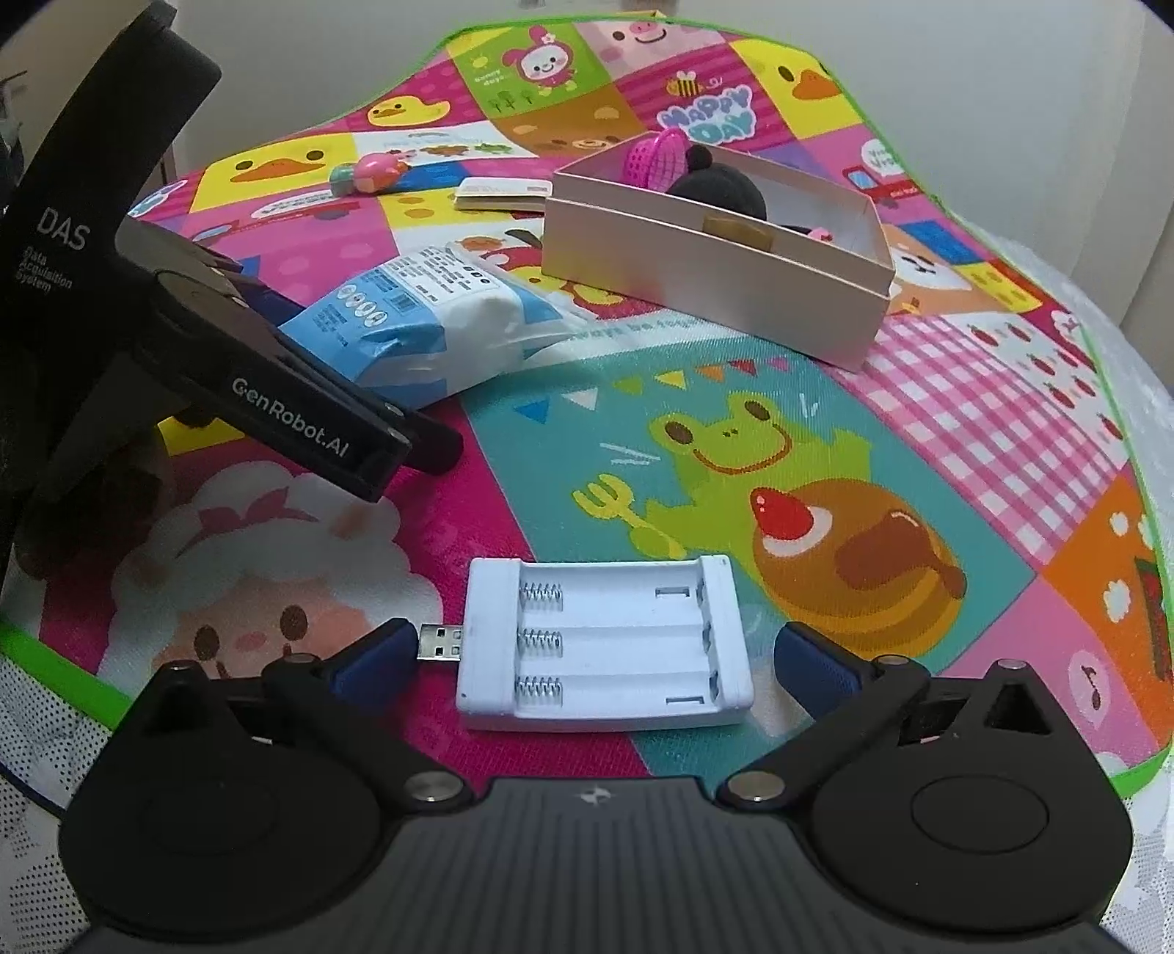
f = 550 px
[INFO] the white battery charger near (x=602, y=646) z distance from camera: 127 millimetres.
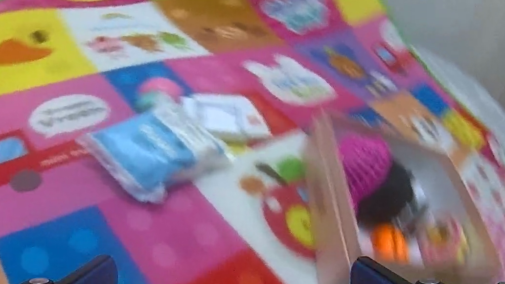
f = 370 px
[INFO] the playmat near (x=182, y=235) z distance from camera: 305 millimetres.
